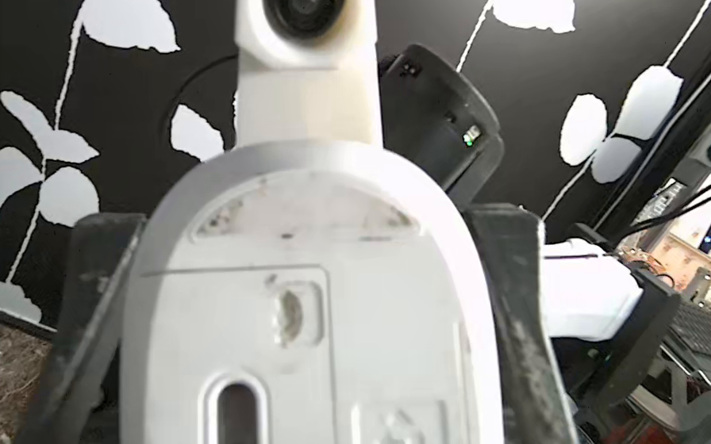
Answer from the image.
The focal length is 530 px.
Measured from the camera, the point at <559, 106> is 0.691m away.
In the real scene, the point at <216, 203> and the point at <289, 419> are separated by 0.031m, point to point.
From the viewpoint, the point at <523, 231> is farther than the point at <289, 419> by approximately 0.044m.
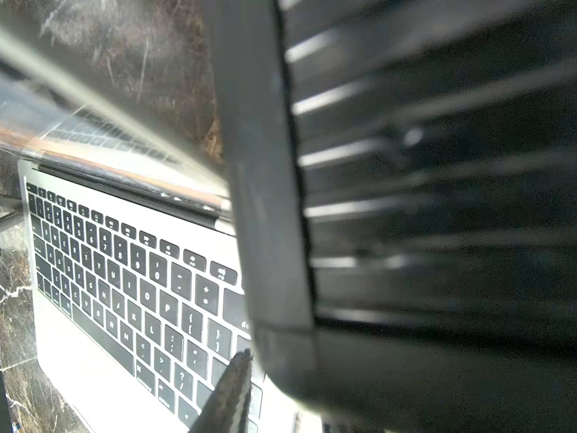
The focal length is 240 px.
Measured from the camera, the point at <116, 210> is 0.153m away.
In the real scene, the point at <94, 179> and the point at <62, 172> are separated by 0.050m, point to point.
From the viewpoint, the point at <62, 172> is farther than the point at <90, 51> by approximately 0.031m.
